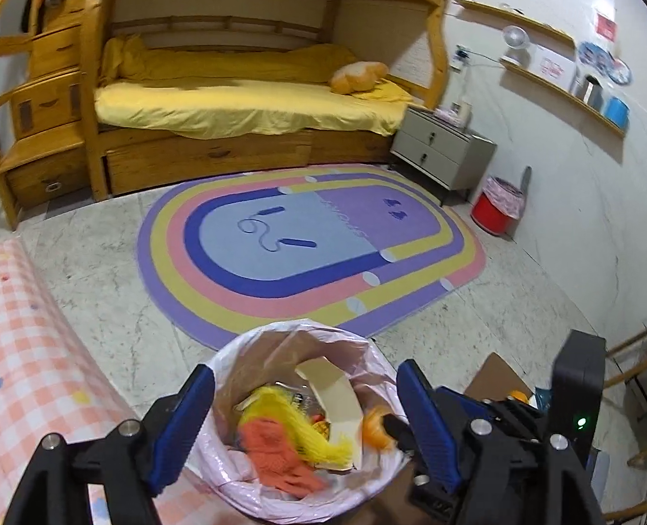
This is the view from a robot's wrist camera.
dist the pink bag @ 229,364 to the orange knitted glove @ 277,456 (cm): 14.7
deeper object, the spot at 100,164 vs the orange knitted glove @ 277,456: spot at 100,164
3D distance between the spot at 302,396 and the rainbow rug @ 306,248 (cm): 58.2
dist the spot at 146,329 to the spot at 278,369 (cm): 39.3
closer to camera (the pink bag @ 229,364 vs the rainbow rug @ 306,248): pink bag
